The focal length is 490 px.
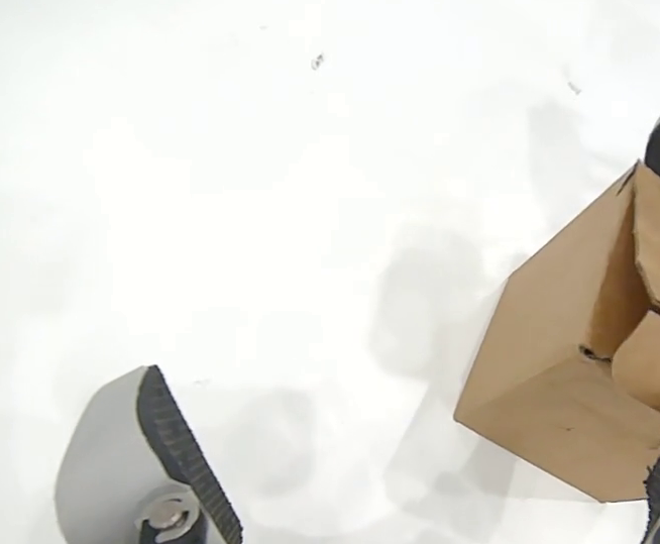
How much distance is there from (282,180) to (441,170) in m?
0.077

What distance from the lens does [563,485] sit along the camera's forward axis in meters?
0.175

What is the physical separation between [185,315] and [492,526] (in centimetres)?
13.7

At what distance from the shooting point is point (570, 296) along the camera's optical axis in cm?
14.4

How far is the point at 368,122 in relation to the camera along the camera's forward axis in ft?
0.801

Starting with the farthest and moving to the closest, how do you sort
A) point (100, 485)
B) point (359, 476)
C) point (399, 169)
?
point (399, 169) → point (359, 476) → point (100, 485)

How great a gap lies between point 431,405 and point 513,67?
21.3 cm

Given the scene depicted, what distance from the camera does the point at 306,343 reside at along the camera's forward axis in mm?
185

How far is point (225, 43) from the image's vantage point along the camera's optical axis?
0.245m

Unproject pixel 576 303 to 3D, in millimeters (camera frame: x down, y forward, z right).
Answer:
(8, 136, 73)

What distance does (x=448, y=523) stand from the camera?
0.526 ft

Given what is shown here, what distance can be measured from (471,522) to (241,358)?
0.342 ft

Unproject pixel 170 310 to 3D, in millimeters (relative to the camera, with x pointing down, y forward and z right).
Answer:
(14, 181, -54)

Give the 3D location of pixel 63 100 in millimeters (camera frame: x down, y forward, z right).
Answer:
(-61, 212, -97)

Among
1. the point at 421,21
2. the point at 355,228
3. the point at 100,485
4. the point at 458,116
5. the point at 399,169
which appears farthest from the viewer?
the point at 421,21

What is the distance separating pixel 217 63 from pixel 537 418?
0.198 meters

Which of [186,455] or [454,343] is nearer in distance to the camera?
[186,455]

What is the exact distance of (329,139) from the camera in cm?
23.4

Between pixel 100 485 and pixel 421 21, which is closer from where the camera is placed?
pixel 100 485

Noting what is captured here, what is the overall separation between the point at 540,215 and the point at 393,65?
105 mm

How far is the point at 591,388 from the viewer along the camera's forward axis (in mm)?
125

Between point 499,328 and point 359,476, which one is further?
point 499,328

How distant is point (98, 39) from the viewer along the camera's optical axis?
0.230 m
